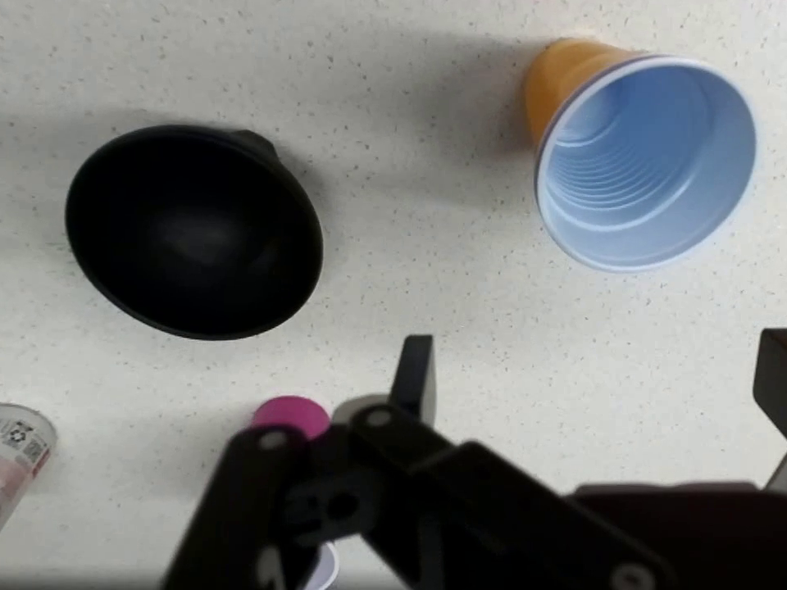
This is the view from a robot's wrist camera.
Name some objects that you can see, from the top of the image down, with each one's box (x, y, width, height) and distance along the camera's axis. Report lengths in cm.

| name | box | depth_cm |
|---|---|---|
| orange plastic cup | [524, 39, 233, 233] | 30.8 |
| black bowl | [66, 125, 256, 215] | 35.5 |
| pink object | [250, 396, 80, 44] | 43.4 |

